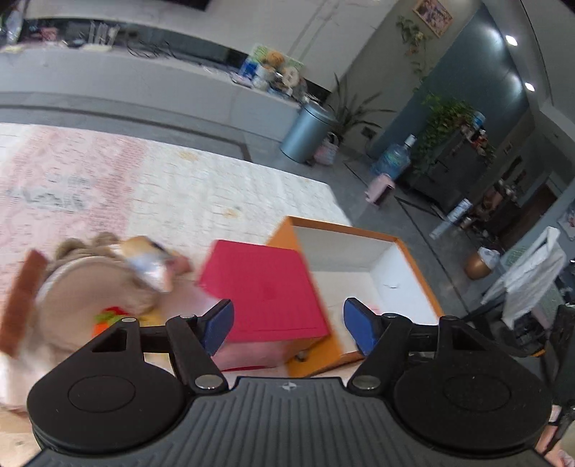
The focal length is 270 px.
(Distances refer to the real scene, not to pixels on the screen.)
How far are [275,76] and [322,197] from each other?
4.563 feet

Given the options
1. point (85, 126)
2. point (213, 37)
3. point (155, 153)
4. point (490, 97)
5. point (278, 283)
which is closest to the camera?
point (278, 283)

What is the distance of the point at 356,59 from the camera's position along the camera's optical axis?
5.687 feet

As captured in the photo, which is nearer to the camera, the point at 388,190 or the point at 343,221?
the point at 343,221

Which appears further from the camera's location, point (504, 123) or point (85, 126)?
point (504, 123)

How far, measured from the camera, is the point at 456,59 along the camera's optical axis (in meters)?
1.775

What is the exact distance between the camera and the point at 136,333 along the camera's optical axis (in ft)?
0.248

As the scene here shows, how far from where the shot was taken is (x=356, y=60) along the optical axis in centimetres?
174.3

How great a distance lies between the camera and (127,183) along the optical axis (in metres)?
0.400

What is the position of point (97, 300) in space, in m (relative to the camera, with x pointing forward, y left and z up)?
(0.223, 0.200, -0.063)

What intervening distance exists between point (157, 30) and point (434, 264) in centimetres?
265.2

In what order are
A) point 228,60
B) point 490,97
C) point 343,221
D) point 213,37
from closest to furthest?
point 343,221
point 213,37
point 228,60
point 490,97

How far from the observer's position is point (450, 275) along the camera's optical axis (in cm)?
197.9

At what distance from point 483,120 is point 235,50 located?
2.805 m

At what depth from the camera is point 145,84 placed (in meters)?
1.249

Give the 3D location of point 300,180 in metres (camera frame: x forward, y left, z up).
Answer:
(0.717, -0.032, 0.164)

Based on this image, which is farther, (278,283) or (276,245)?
(276,245)

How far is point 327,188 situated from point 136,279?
0.611 metres

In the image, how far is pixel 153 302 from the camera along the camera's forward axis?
0.278m

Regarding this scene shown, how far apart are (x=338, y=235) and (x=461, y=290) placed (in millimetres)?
2114

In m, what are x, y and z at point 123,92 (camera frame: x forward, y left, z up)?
(1.223, 1.014, 0.903)

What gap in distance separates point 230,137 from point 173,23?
0.927m

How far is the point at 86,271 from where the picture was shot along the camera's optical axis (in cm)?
19.8
